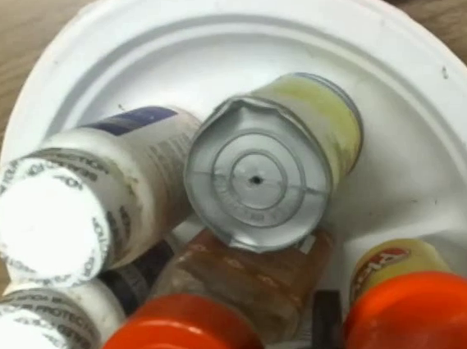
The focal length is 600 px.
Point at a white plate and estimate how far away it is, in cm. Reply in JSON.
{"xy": [202, 31], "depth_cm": 21.2}
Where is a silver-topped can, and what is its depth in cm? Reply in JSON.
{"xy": [274, 150], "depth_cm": 17.0}
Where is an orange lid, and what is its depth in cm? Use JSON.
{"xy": [428, 328], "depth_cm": 16.2}
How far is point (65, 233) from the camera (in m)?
0.170
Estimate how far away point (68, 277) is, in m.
0.175
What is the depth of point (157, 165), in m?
0.193
